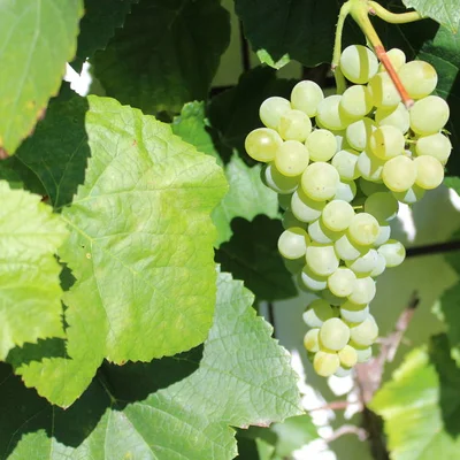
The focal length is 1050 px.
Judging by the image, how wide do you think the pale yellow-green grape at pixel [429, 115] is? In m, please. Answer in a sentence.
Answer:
The pale yellow-green grape at pixel [429, 115] is approximately 0.019 metres in width.
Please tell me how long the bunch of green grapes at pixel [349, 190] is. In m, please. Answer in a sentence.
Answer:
The actual length of the bunch of green grapes at pixel [349, 190] is close to 0.148 metres.
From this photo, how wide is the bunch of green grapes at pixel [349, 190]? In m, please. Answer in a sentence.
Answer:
The physical width of the bunch of green grapes at pixel [349, 190] comes out to 0.085 metres.
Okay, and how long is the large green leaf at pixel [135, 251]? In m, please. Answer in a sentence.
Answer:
Measured along its longest side, the large green leaf at pixel [135, 251] is about 0.133 metres.
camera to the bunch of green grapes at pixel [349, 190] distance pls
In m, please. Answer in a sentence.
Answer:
Seen from the camera, the bunch of green grapes at pixel [349, 190] lies at a depth of 0.479 metres.
